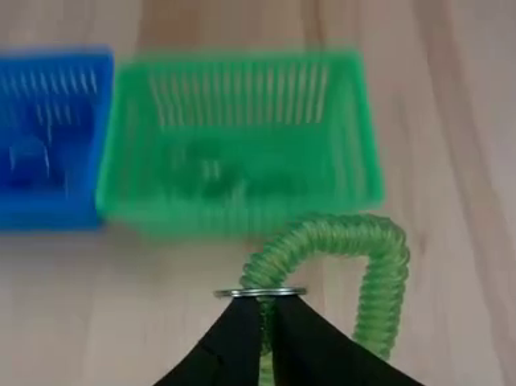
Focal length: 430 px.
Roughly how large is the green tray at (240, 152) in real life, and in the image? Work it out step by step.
Physical span ≈ 15.0 cm
Opposite edges: (106, 147), (373, 141)
Span in pixels = √((373 − 106)² + (147 − 141)²) = 267 px
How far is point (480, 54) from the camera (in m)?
0.330
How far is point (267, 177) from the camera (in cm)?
29.1
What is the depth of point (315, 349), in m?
0.074
